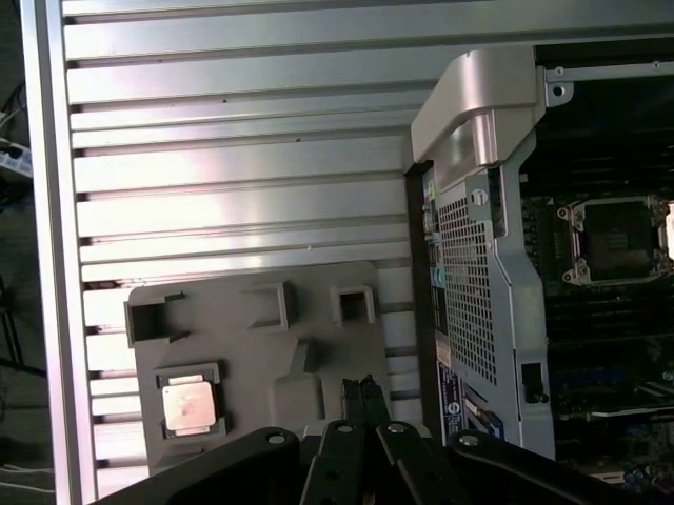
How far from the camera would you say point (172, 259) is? 14.7 inches
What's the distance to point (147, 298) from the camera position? 12.9 inches
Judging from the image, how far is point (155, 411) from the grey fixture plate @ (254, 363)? 3.7 inches
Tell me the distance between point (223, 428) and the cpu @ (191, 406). 1.3 inches
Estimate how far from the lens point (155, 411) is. 14.2 inches
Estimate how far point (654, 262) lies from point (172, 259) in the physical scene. 16.6 inches
